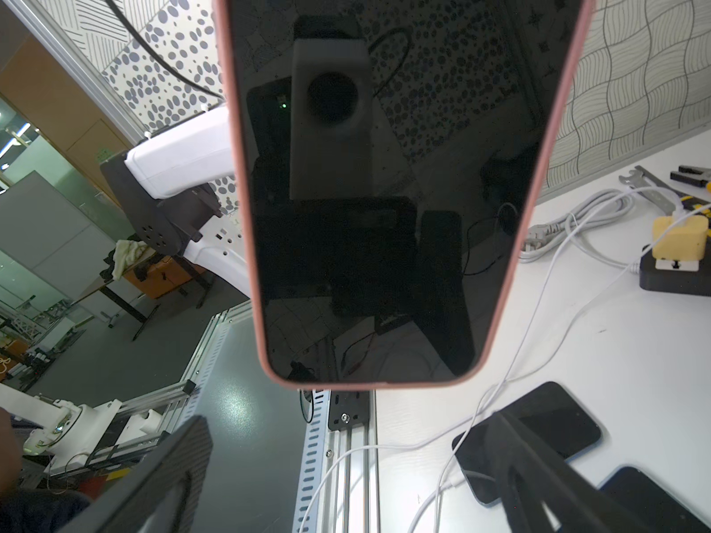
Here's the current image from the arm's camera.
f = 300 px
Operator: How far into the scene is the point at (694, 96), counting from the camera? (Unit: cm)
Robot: 56.6 cm
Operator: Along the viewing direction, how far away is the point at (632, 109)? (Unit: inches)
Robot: 22.8 in
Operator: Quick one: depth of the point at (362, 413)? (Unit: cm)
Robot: 47.0 cm
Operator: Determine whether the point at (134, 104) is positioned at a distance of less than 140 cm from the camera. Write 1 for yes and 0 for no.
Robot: 1
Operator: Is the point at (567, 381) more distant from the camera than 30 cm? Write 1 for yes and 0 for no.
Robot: 1
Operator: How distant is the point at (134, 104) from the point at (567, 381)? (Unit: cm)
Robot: 85.9 cm
